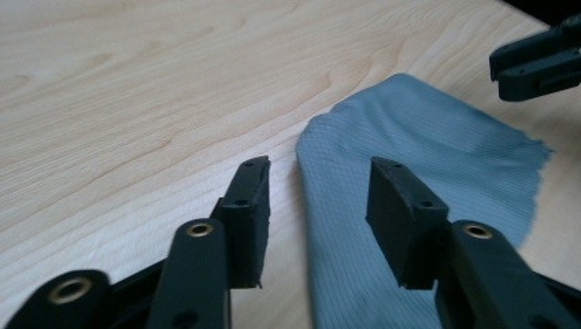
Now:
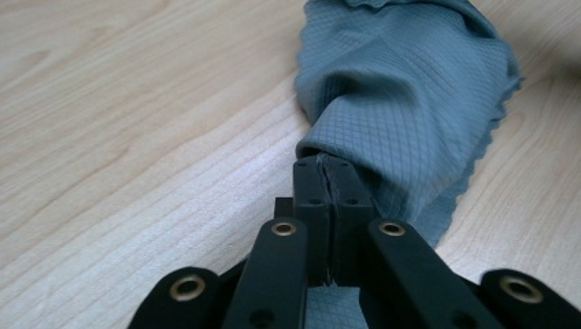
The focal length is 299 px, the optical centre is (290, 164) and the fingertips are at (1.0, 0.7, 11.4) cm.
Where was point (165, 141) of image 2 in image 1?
[202, 139]
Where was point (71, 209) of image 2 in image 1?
[121, 181]
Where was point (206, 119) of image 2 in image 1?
[237, 126]
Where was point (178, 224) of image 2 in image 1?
[208, 205]
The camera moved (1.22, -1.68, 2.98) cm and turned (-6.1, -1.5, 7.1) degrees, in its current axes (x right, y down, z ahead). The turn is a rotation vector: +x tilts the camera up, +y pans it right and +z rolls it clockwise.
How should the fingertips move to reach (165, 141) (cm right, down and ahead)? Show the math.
In image 1: (202, 139)
Lens distortion: small
Without the rotation = (202, 139) rotated by (6.1, 1.5, -7.1) degrees = (205, 118)
Parallax in x = 205 - 165 = 40 px
Pixels from centre = 205 - 290 = -85 px
Depth = (focal length × move right - pixels from centre × move ahead) / parallax = (299 × 1.22 - (-85) × 2.98) / 40 = (364.78 - (-253.3)) / 40 = 618.08 / 40 = 15.5 cm
Right of the camera = (x - centre x) × depth / focal length = (165 - 290) × 15.5 / 299 = -6.5 cm
Down from the camera = (y - centre y) × depth / focal length = (141 - 164) × 15.5 / 299 = -1.2 cm
From the fingertips = (right, down, depth) - fingertips = (-6.5, -1.2, 15.5) - (1.0, 0.7, 11.4) = (-7.5, -1.9, 4.1) cm
Would the fingertips close on that exact spot? no
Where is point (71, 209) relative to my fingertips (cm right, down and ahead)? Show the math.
In image 1: (121, 181)
Lens distortion: small
Without the rotation = (121, 181) rotated by (6.1, 1.5, -7.1) degrees = (133, 169)
Parallax in x = 133 - 71 = 62 px
Pixels from centre = 133 - 290 = -157 px
Depth = (focal length × move right - pixels from centre × move ahead) / parallax = (299 × 1.22 - (-157) × 2.98) / 62 = (364.78 - (-467.86)) / 62 = 832.64 / 62 = 13.4 cm
Right of the camera = (x - centre x) × depth / focal length = (71 - 290) × 13.4 / 299 = -9.8 cm
Down from the camera = (y - centre y) × depth / focal length = (209 - 164) × 13.4 / 299 = 2.0 cm
From the fingertips = (right, down, depth) - fingertips = (-9.8, 2.0, 13.4) - (1.0, 0.7, 11.4) = (-10.8, 1.3, 2.0) cm
Would the fingertips close on that exact spot? no
